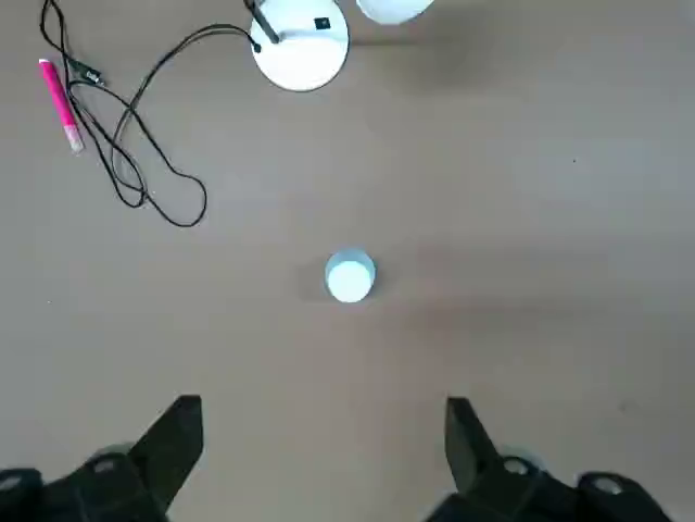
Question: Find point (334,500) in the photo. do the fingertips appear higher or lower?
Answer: higher

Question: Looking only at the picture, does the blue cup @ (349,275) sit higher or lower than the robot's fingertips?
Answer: higher

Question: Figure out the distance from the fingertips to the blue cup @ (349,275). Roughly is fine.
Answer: 40 centimetres

